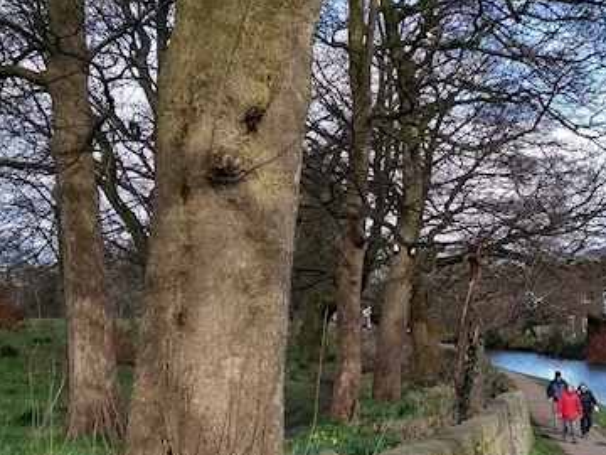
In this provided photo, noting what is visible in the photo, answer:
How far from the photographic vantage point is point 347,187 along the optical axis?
16319 mm

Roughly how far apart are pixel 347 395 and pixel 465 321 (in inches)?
110

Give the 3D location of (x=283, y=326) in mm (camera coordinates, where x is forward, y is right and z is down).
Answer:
(4798, -102, 515)

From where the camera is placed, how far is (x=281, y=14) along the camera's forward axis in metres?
4.77

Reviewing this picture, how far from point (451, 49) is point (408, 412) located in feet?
20.5

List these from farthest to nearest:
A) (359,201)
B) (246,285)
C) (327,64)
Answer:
(327,64), (359,201), (246,285)

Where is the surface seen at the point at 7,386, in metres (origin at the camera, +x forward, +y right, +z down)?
(18.36, -5.94, 3.20)

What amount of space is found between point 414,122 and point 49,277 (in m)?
9.30

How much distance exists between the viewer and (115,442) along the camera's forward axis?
628 cm

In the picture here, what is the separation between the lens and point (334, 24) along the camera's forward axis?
1770 centimetres

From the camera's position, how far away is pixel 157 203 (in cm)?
486

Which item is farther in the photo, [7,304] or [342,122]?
[7,304]

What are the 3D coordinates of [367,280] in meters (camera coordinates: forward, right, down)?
(25.99, 1.83, 1.50)

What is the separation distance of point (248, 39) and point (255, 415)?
1.91 meters

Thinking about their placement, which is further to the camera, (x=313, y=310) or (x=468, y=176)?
(x=313, y=310)

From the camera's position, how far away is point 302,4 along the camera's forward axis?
4.86 meters

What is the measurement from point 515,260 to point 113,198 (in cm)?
893

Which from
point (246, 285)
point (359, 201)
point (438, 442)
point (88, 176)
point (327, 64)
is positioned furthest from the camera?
point (327, 64)

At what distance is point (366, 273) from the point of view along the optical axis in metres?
23.2

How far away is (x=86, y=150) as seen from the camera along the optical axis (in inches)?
452

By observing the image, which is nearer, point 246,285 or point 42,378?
point 246,285

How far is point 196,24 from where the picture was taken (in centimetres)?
479

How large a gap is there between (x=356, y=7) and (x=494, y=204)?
5.17 m
